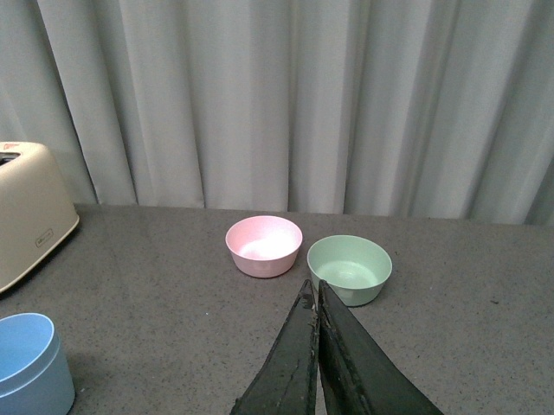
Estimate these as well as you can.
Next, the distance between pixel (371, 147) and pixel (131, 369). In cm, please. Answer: 53.1 centimeters
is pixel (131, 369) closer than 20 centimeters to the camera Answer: No
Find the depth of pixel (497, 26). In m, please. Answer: 0.524 meters
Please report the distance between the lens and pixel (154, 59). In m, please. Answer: 0.548 meters
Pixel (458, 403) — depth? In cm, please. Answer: 35.6 centimeters
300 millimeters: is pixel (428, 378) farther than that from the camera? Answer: Yes
